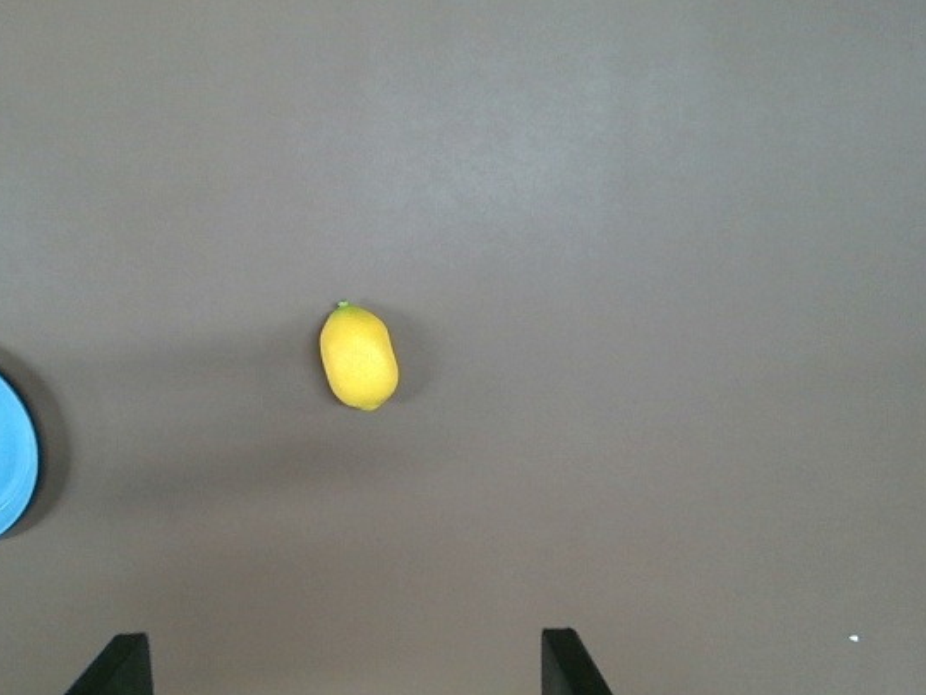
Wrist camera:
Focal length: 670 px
the lemon width, estimated (cm) = 5.9
depth reading for the lemon (cm) = 53.1
